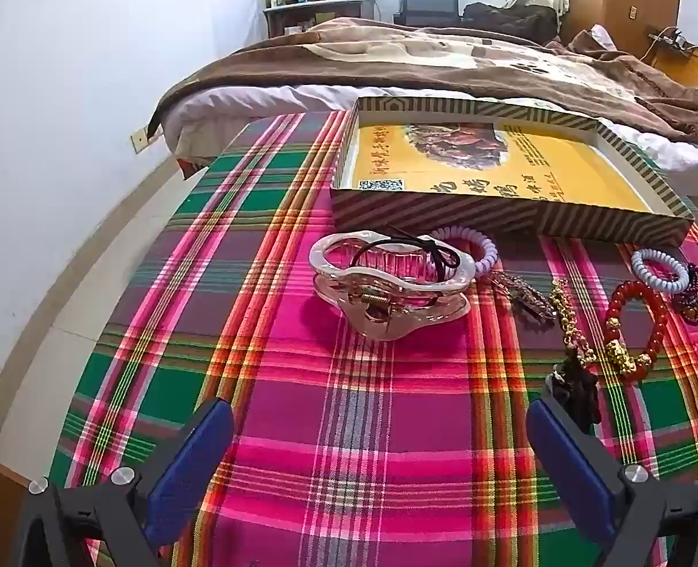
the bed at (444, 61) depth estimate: 87cm
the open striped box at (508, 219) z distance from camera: 23cm
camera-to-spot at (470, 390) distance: 16cm
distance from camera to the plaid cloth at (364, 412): 16cm
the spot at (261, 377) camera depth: 18cm
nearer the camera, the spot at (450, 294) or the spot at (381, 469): the spot at (381, 469)
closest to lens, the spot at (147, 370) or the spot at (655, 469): the spot at (655, 469)
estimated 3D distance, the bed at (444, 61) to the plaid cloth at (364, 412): 105cm
